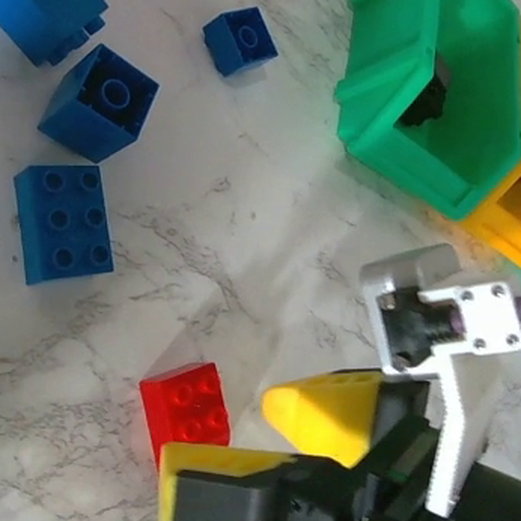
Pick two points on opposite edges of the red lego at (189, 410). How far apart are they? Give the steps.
Real size ≈ 3.4 cm
Endpoints: (148, 420), (223, 403)
Size in pixels = √((223 - 148)² + (420 - 403)²) = 77 px
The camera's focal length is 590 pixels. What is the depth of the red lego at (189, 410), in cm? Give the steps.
Distance from the camera = focal length × real size / size in pixels = 590 × 3.4 / 77 = 26.1 cm
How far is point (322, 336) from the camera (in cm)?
35.6
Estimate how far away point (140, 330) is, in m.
0.28
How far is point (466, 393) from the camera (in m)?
0.18
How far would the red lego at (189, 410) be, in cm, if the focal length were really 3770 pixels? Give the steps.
Distance from the camera = focal length × real size / size in pixels = 3770 × 3.4 / 77 = 166.5 cm
